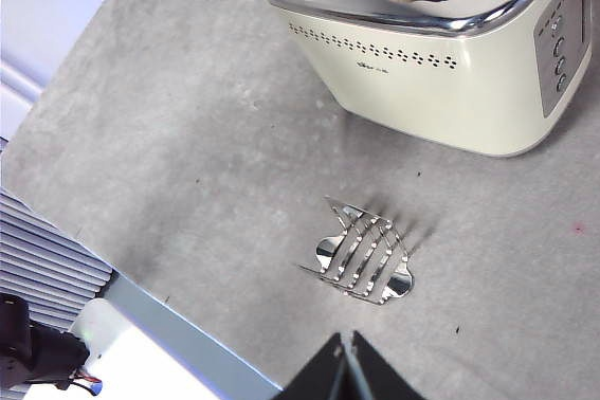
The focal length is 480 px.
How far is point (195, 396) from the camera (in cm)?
51.3
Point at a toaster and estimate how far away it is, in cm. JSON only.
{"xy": [478, 76], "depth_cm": 34.0}
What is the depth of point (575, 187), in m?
0.42
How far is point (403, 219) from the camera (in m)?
0.48
